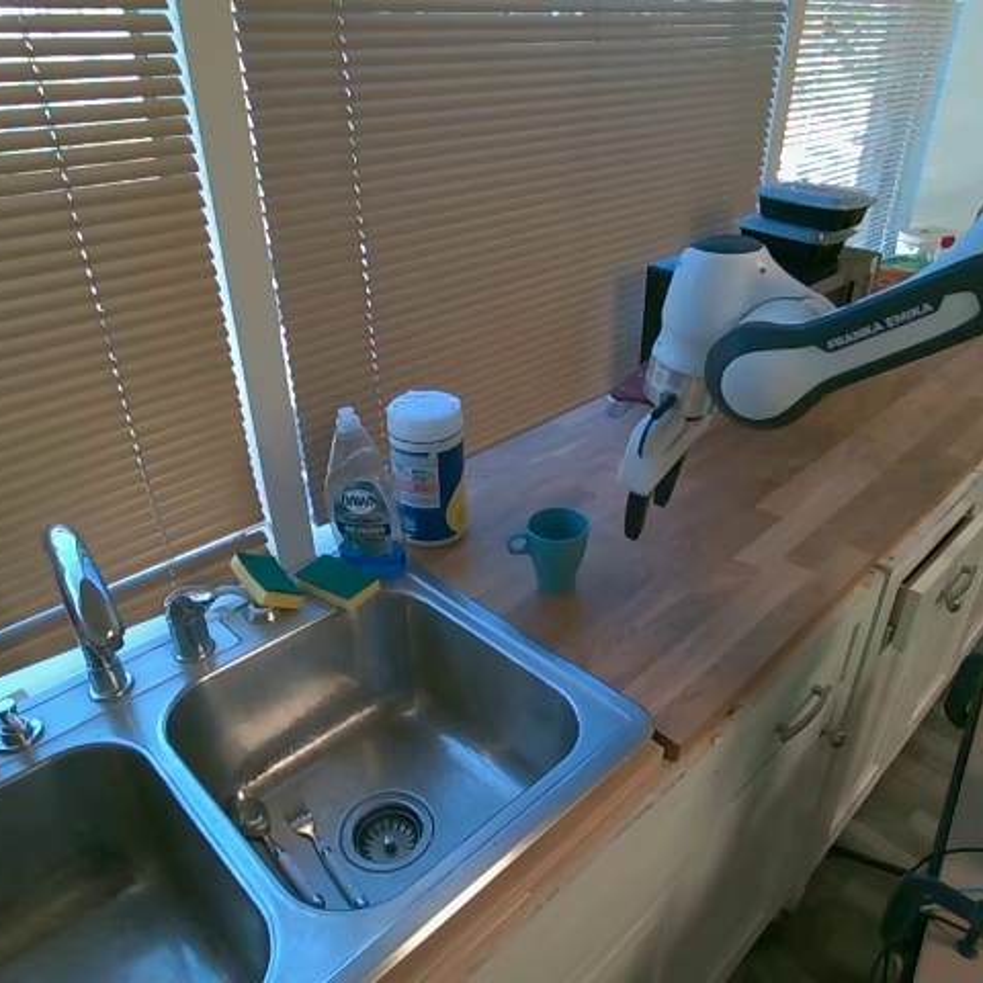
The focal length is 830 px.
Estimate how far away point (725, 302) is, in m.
0.797
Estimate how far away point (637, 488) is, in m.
0.874
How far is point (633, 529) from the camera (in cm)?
96.7
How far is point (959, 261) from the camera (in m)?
0.643
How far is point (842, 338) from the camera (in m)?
0.684
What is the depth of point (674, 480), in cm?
101.2
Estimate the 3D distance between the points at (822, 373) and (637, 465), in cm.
21.8
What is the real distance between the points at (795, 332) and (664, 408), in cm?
17.8
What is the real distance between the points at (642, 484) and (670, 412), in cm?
8.4
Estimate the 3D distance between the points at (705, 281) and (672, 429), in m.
0.154
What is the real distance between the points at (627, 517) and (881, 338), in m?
0.363
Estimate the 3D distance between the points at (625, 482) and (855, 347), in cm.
27.5
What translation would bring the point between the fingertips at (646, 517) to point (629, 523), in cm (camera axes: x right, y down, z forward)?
-2.8, 0.6, -4.7
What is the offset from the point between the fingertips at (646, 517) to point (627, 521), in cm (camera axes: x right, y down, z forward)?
-3.0, 0.3, -4.7
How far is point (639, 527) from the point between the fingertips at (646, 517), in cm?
5.7
